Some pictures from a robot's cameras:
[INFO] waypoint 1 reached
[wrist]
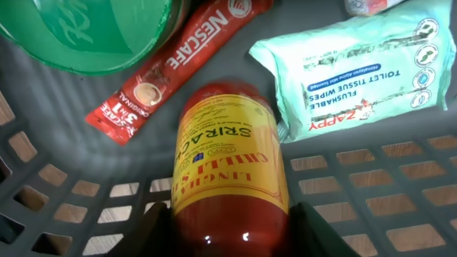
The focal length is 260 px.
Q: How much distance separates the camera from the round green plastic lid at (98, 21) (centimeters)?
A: approximately 8.9cm
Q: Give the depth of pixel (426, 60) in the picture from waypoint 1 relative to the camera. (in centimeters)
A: approximately 15.8cm
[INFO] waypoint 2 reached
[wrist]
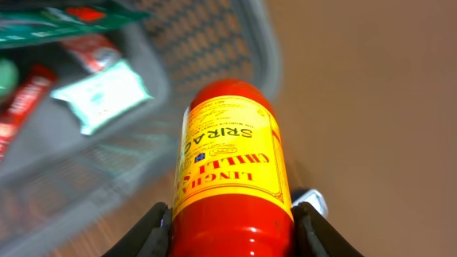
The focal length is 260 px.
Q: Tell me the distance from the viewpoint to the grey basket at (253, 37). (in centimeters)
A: approximately 35.4cm
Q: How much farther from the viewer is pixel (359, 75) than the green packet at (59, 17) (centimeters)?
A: approximately 19.3cm
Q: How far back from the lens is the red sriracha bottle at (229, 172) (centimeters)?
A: approximately 9.0cm
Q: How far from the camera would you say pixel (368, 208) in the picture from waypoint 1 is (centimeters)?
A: approximately 15.4cm
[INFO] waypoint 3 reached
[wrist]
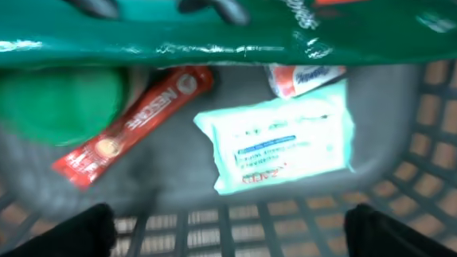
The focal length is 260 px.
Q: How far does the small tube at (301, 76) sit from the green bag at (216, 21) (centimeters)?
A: approximately 10.6cm
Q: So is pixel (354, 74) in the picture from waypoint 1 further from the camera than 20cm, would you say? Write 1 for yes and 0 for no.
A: 0
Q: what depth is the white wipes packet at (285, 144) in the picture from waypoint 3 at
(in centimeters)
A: approximately 20.5cm
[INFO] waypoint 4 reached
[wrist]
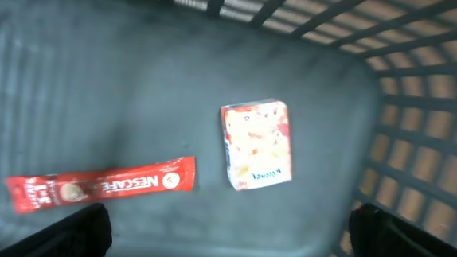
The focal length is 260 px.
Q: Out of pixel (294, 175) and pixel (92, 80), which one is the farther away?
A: pixel (294, 175)
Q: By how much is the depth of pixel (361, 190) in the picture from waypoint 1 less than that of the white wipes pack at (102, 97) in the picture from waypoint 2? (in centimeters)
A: 24.7cm
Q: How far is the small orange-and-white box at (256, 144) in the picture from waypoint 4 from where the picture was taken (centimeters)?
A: approximately 22.7cm
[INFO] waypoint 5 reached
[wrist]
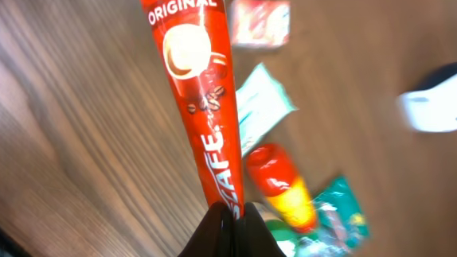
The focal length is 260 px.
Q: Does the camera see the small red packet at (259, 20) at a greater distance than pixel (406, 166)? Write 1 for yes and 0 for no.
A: 0
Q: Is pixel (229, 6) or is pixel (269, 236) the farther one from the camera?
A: pixel (229, 6)
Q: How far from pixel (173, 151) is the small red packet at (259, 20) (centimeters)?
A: approximately 19.9cm
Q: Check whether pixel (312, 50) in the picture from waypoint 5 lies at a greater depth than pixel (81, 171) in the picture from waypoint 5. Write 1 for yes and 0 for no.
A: 1
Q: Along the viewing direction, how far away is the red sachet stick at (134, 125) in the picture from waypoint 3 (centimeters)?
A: approximately 20.6cm
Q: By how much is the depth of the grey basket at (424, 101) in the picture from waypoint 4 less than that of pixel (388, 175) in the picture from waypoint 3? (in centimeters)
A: 3.9cm
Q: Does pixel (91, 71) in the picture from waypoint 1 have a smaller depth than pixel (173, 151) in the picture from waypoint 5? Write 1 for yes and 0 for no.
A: 1
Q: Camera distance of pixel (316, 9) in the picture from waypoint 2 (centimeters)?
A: approximately 55.1cm
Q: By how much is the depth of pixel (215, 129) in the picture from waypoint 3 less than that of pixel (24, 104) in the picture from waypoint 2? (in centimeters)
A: 16.6cm
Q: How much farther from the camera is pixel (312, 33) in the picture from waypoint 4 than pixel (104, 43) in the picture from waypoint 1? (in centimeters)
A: 11.3cm
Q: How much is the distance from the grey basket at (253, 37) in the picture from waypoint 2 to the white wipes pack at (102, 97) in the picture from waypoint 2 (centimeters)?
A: approximately 25.4cm
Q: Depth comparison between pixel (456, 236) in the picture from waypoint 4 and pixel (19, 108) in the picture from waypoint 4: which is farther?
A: pixel (19, 108) in the picture from waypoint 4
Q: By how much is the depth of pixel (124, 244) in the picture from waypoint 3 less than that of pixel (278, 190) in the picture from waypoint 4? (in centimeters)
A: 5.3cm
